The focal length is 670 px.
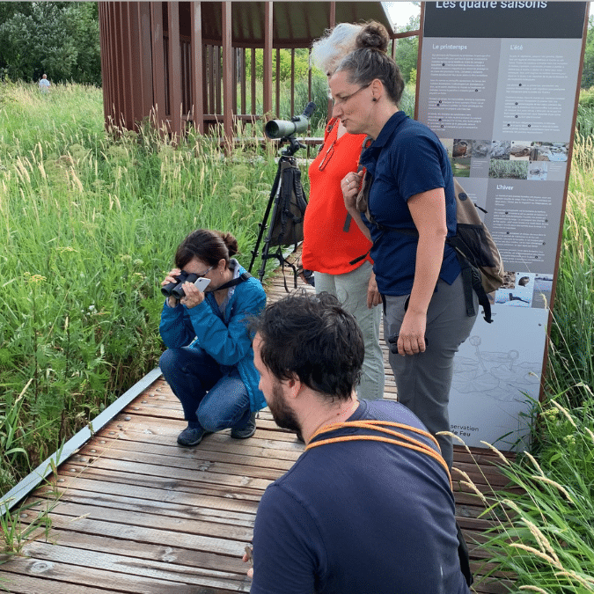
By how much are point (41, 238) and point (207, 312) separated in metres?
1.94

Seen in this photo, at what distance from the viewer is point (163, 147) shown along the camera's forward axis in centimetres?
654

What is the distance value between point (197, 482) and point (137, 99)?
7661 mm

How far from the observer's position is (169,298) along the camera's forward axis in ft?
10.3

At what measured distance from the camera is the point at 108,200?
18.9 feet

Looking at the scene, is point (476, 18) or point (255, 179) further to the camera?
point (255, 179)

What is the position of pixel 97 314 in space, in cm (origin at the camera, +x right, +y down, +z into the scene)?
(-100, 9, 335)

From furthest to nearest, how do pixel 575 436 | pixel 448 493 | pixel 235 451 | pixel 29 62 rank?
pixel 29 62, pixel 235 451, pixel 575 436, pixel 448 493

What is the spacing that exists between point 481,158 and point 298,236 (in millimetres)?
2506

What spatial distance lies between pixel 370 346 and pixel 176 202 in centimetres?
344

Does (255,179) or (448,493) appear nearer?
(448,493)

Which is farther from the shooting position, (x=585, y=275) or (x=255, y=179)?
(x=255, y=179)

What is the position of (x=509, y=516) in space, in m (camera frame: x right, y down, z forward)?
(0.86, 0.88, 2.69)

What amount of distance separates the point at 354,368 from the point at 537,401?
6.10 ft

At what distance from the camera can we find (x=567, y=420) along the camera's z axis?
2684 millimetres

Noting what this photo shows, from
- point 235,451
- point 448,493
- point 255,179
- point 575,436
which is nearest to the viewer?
point 448,493

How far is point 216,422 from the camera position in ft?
10.2

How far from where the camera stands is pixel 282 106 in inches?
796

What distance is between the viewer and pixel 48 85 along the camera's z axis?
20.3 m

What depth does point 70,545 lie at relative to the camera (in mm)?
2479

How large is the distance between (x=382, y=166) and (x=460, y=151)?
0.95m

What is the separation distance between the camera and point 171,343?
3.30m

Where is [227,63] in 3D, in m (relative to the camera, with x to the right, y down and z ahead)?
(-0.98, -3.30, 9.46)
